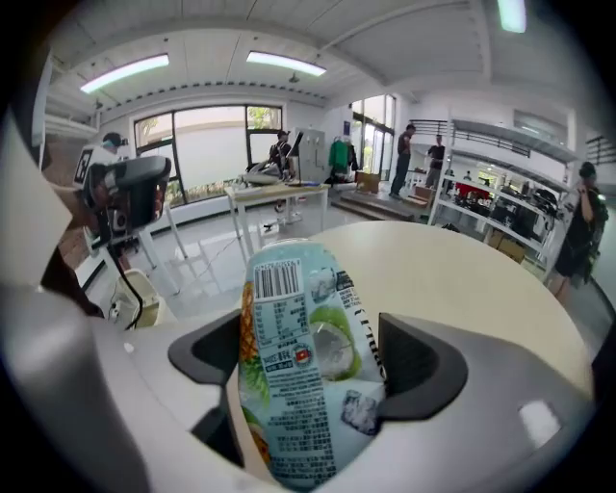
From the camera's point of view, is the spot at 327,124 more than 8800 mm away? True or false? False.
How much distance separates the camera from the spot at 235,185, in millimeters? 1403
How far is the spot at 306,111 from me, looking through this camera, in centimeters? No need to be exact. 303
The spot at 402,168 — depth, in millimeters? 2814
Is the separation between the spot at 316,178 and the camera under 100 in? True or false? False.
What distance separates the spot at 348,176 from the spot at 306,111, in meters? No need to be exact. 2.36
